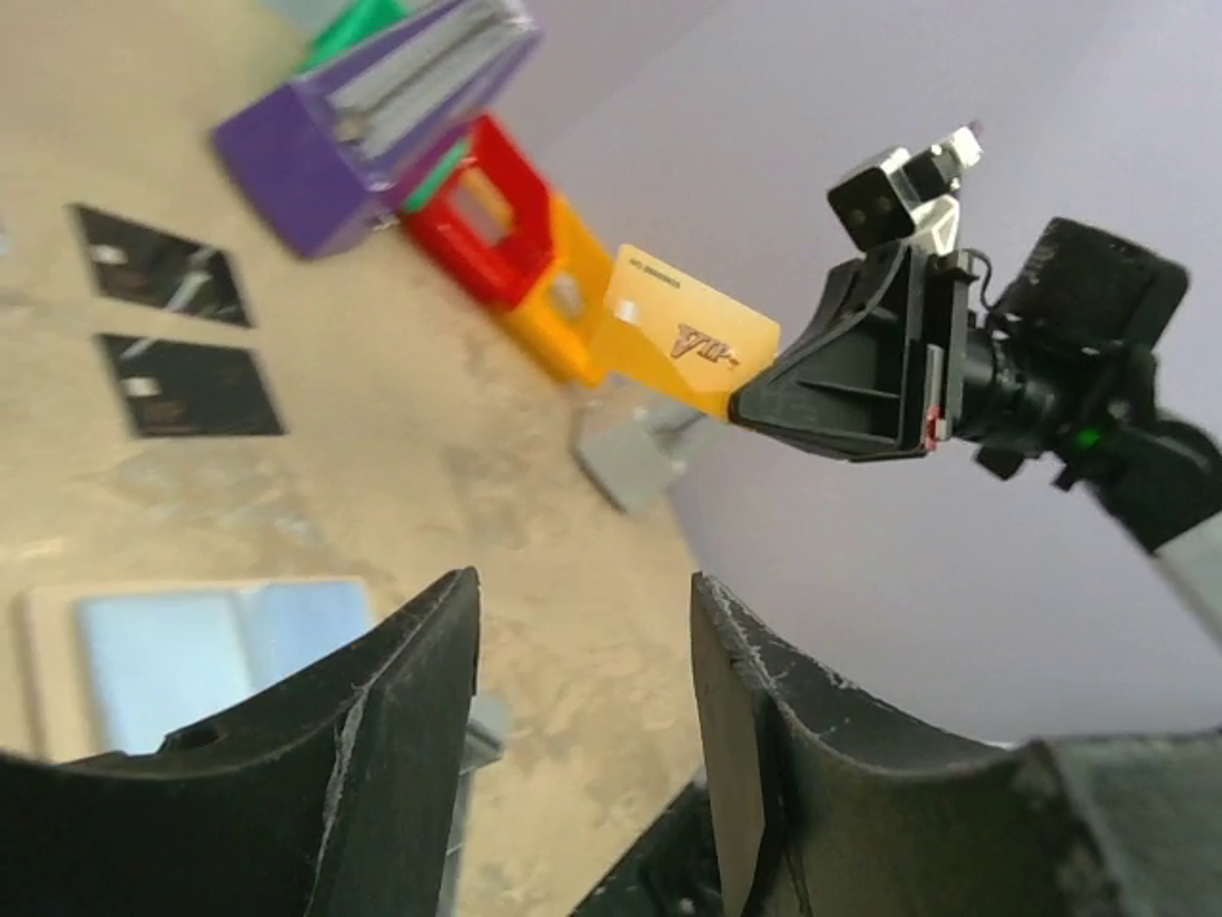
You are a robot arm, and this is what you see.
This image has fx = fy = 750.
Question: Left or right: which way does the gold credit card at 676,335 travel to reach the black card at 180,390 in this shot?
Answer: left

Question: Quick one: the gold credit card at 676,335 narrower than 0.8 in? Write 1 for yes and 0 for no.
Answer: 0

